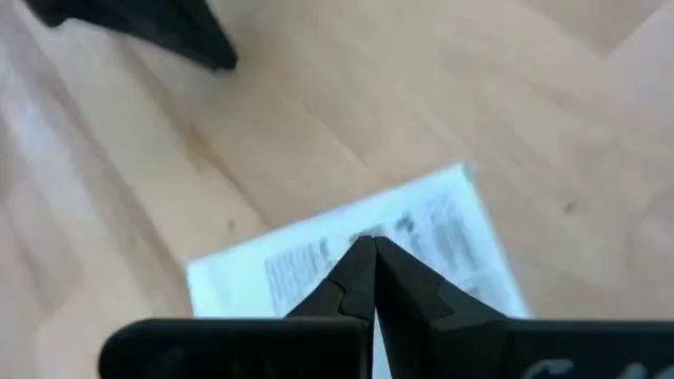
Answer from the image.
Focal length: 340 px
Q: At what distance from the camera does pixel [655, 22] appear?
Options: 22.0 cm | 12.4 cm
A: 12.4 cm
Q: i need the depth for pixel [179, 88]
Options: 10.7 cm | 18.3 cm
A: 18.3 cm
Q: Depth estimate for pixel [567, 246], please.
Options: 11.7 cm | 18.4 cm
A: 11.7 cm
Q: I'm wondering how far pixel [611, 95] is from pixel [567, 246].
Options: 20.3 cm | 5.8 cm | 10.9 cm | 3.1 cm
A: 5.8 cm
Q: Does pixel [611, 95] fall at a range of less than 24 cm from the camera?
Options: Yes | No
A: Yes
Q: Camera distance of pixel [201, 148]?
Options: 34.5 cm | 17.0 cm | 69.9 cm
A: 17.0 cm
